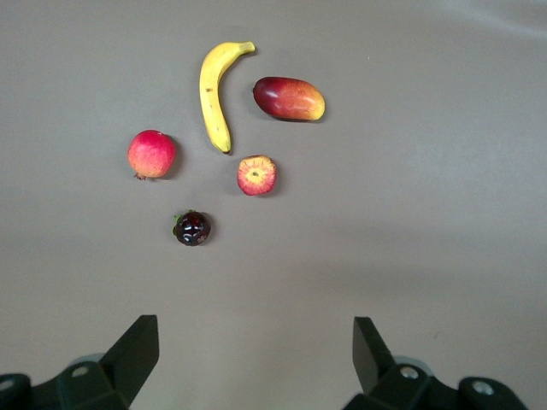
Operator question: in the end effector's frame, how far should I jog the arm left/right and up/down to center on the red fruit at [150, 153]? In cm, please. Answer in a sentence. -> To center the red fruit at [150, 153] on the tool axis, the gripper moves 19.2 cm to the left and 11.9 cm up.
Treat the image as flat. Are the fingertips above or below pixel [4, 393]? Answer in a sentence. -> In the image, the fingertips are above pixel [4, 393].
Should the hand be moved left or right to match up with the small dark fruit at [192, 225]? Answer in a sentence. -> Horizontally, the small dark fruit at [192, 225] is offset from the gripper to the left.
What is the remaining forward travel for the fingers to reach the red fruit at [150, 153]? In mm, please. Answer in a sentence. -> For the fingertips to be even with the red fruit at [150, 153], the arm must advance 379 mm.
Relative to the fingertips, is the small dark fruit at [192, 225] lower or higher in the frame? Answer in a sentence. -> In the frame, the small dark fruit at [192, 225] appears higher than the fingertips.
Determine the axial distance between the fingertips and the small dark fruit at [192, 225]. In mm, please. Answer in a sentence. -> In the gripper's forward direction, the gap from the tips to the small dark fruit at [192, 225] measures 401 mm.
